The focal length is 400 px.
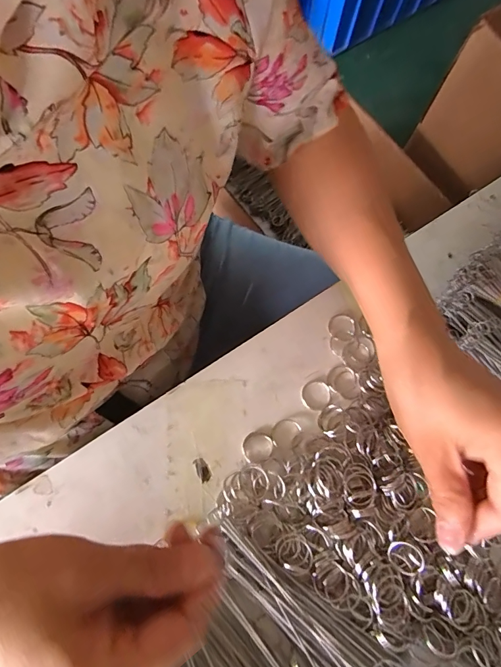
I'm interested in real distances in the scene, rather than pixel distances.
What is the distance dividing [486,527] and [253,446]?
0.166m

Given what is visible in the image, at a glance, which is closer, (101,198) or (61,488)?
(101,198)

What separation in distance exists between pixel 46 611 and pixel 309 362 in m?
0.236

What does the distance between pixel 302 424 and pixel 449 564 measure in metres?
0.143

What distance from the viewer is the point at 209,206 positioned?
25.1cm

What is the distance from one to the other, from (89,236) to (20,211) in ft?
0.096

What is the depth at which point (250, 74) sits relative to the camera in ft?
0.771

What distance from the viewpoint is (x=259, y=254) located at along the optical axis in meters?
0.451

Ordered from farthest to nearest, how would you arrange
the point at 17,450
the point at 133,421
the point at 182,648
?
the point at 133,421, the point at 17,450, the point at 182,648

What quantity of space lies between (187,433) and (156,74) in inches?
9.42

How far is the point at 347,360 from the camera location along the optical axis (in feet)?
1.109

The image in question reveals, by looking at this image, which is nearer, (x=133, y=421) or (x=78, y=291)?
(x=78, y=291)

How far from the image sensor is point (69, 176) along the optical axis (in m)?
0.180

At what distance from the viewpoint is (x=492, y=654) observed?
0.879 ft

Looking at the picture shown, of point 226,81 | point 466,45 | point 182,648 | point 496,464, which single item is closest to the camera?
point 182,648

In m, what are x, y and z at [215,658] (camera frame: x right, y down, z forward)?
(-0.022, 0.211, 0.261)

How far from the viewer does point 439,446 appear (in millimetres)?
206

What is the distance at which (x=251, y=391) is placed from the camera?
12.99 inches

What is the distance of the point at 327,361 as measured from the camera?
338mm

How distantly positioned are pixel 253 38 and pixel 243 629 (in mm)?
368

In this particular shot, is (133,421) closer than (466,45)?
Yes

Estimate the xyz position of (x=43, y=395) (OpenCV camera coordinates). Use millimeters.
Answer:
(-118, 36, 234)

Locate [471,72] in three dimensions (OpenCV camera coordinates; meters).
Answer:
(0.359, -0.423, 0.629)
